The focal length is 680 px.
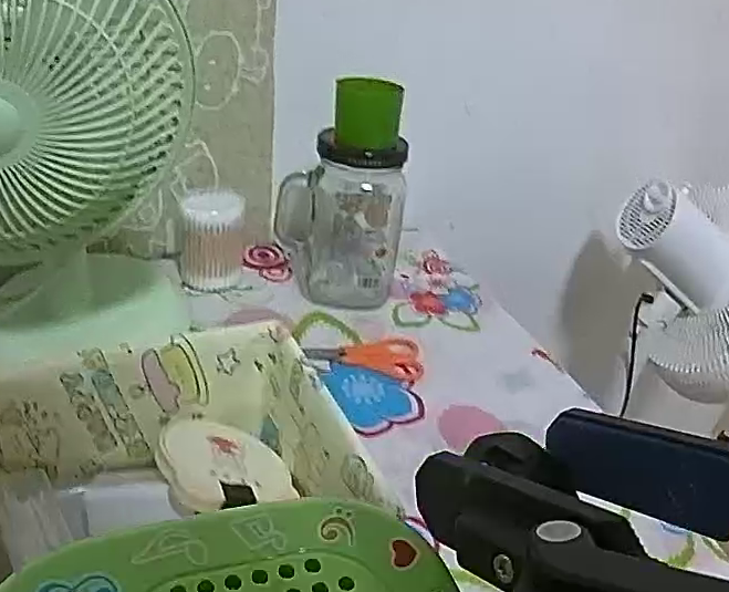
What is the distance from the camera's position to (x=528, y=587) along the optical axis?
0.087 meters

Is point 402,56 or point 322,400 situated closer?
point 322,400

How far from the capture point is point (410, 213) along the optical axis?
2.452ft

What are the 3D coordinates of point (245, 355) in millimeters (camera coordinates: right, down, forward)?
(-66, 33, 369)

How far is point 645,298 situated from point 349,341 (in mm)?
430

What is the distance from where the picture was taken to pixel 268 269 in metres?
0.617

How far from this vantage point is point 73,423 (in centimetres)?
33.4

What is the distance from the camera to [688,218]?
712mm

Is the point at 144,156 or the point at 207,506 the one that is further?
the point at 144,156

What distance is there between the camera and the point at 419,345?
21.46 inches

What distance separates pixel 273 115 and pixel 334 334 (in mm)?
219

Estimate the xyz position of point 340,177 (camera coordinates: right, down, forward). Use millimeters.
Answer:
(-17, -92, 523)

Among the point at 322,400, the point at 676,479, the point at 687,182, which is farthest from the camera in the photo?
the point at 687,182

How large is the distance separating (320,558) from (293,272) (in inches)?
20.20

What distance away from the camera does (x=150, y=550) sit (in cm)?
10.6

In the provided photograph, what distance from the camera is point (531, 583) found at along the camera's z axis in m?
0.088

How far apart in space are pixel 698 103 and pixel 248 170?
0.669 m

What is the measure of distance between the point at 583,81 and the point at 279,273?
1.471 ft

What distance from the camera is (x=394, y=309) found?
0.588 m

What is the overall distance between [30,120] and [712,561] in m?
0.485

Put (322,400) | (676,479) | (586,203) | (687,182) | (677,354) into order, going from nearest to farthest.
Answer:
1. (676,479)
2. (322,400)
3. (677,354)
4. (586,203)
5. (687,182)

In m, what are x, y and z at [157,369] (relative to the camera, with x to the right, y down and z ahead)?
(-0.109, 0.038, 0.347)

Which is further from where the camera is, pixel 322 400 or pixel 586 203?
pixel 586 203
